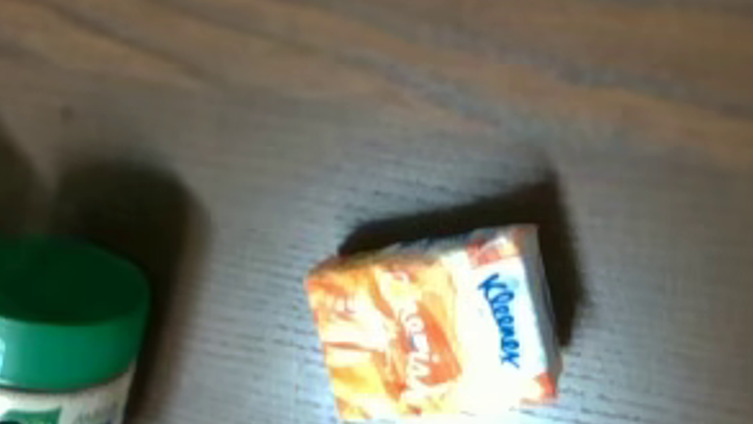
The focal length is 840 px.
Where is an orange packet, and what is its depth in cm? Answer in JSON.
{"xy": [433, 309], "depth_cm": 25.2}
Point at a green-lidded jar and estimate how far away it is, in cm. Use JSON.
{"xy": [37, 317], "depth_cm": 25.6}
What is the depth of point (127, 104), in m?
0.30
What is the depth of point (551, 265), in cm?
27.2
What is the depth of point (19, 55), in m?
0.30
